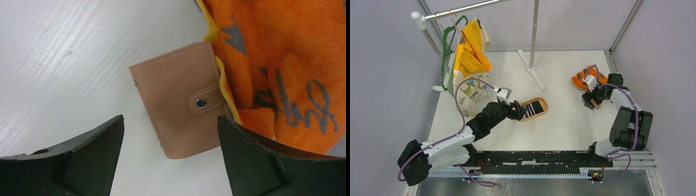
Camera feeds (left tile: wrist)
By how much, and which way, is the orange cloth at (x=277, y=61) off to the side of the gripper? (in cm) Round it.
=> 10 centimeters to the right
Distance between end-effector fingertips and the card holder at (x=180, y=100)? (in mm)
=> Approximately 26 millimeters
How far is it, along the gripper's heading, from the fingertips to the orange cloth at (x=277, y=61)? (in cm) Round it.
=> Approximately 4 centimeters
